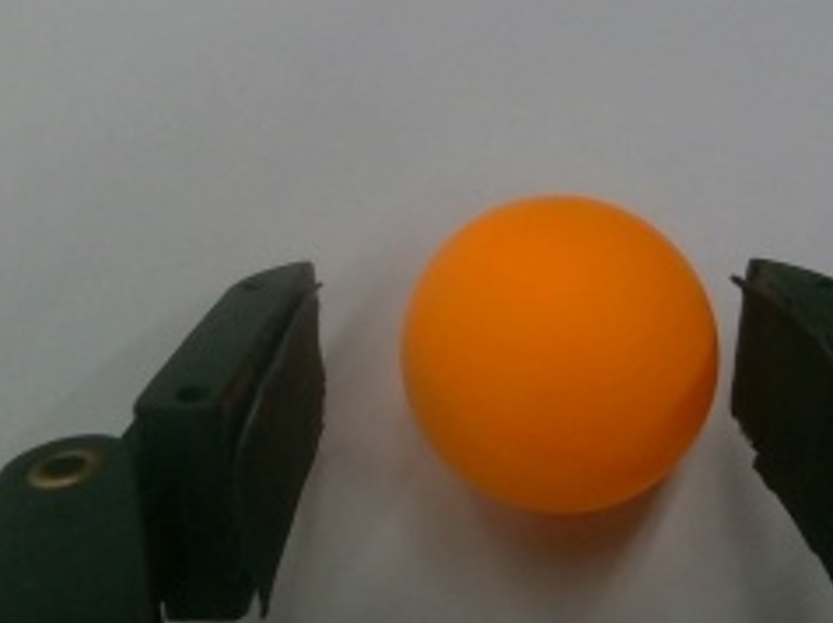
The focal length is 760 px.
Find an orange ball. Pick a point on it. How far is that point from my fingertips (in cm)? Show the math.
Where the fingertips would meet: pixel (520, 320), depth ≈ 11.4 cm
Orange ball: pixel (565, 355), depth ≈ 8.2 cm
Forward = object depth - fingertip depth = 8.2 - 11.4 = -3.2 cm
Right of the fingertips ≈ 0.2 cm
Down from the fingertips ≈ 0.2 cm
Straight-line distance = √(forward² + right² + down²) = √((-3.2)² + 0.2² + 0.2²) = 3.2 cm
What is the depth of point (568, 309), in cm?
8.2
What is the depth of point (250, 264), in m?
0.121
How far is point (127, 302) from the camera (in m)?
0.115
